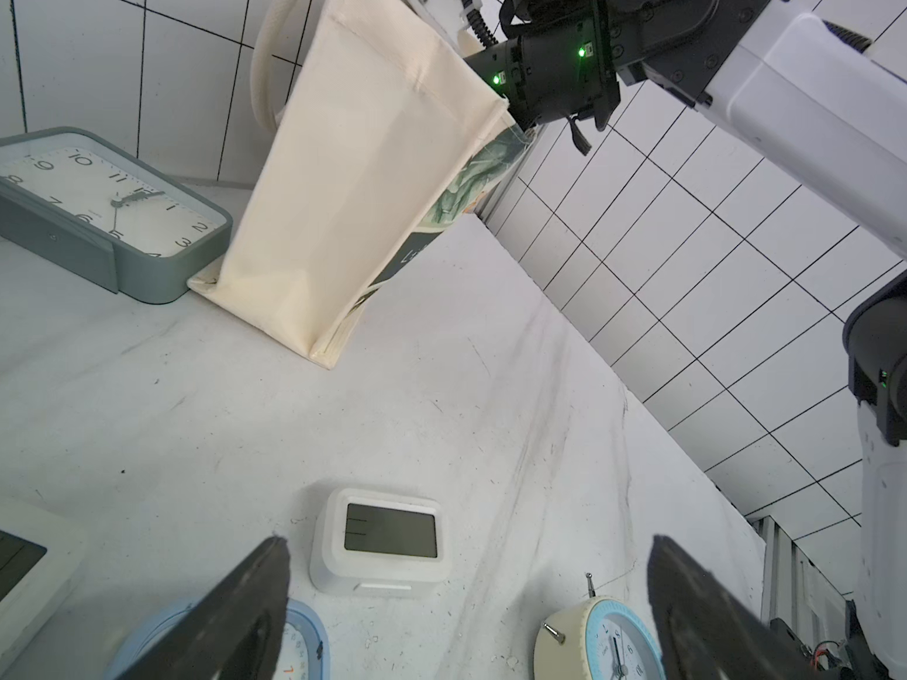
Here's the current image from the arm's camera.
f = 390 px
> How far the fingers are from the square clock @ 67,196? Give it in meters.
0.370 m.
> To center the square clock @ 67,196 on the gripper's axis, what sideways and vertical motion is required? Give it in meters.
Left by 0.284 m, up by 0.041 m.
